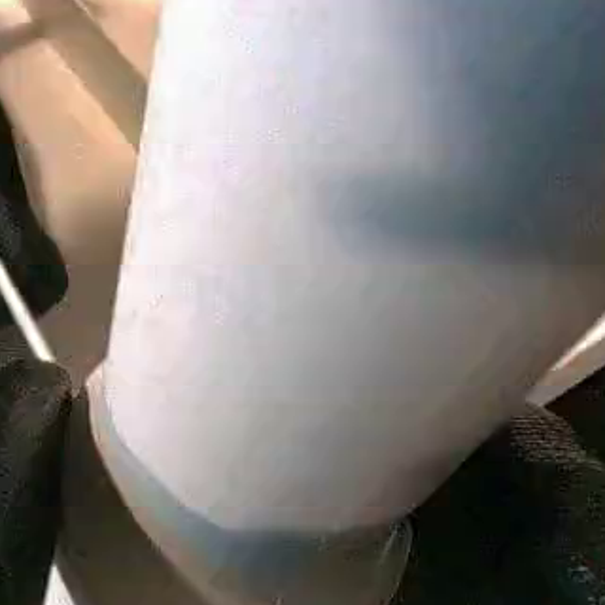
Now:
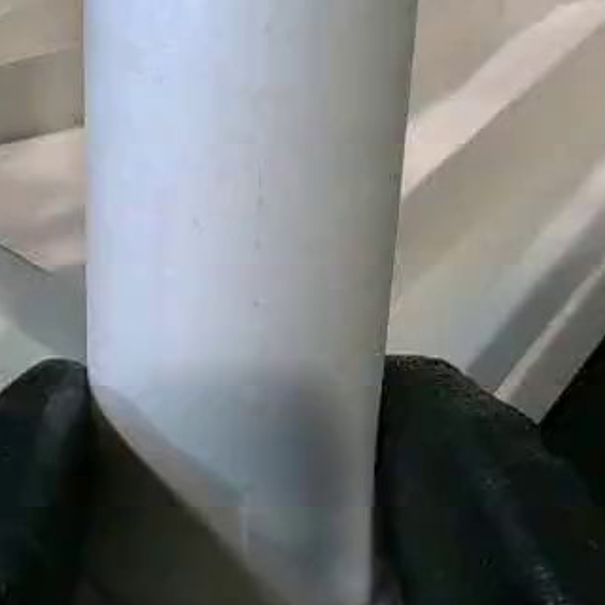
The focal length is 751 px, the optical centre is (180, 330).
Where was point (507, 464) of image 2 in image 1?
on the gripper
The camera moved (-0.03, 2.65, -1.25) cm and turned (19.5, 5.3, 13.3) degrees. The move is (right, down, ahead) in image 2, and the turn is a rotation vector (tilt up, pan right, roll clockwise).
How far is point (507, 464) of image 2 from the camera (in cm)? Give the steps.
In image 1: it moves with the camera, so can't triangulate
Estimated depth ~ 7.6 cm
